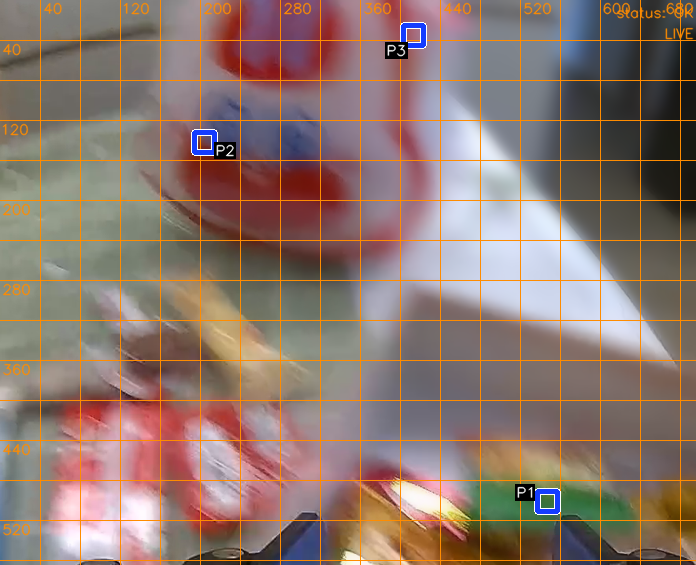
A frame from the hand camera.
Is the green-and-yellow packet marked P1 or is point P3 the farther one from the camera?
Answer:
point P3
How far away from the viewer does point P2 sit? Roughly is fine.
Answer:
~0.36 m
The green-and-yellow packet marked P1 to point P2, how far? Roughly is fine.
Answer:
~0.29 m
